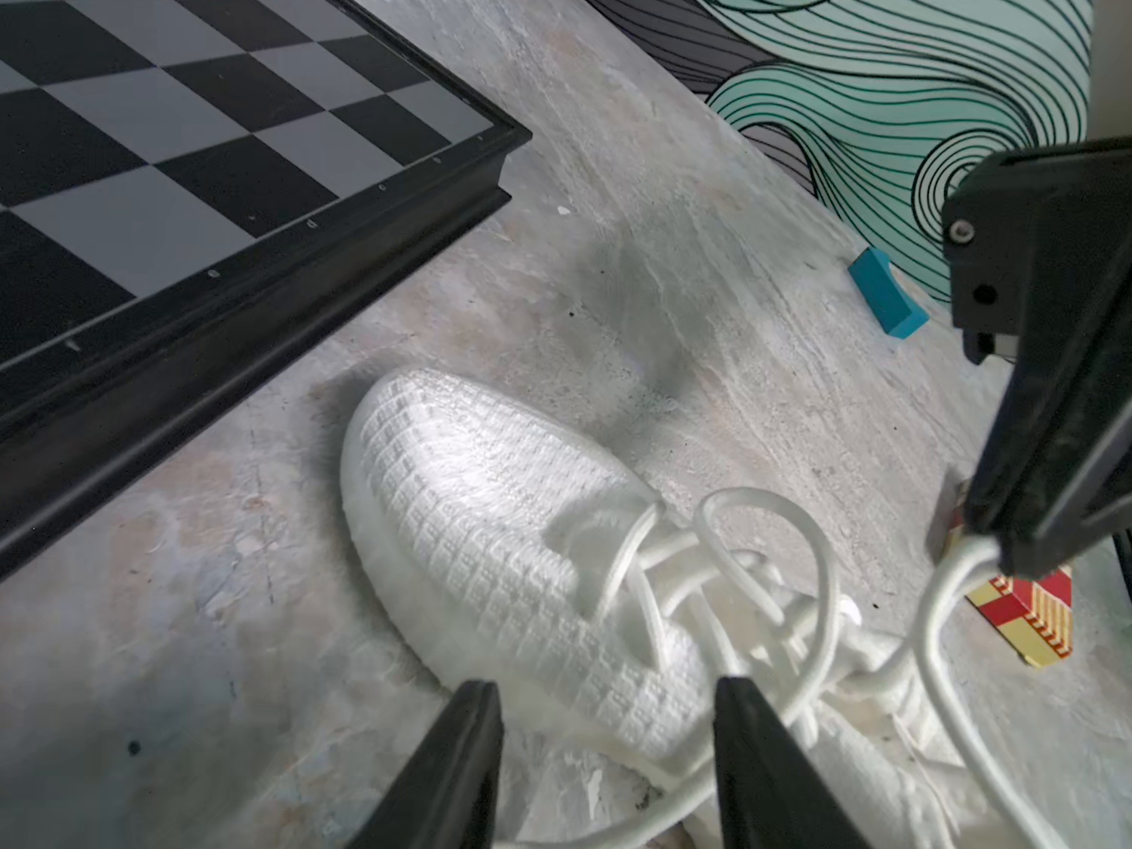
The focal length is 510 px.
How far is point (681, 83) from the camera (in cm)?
53.9
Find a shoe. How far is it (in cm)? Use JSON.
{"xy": [542, 579], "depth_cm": 12.9}
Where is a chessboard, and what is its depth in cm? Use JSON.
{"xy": [170, 129], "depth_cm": 16.0}
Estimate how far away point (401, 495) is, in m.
0.140
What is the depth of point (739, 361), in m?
0.306
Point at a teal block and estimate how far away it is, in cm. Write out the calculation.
Location: (899, 315)
Edge pixels: (860, 255), (912, 332)
Apparent span = √((912 - 860)² + (332 - 255)²) = 93 px
Physical span ≈ 7.8 cm
Depth = focal length × physical span / apparent span = 510 × 7.8 / 93 = 42.8 cm
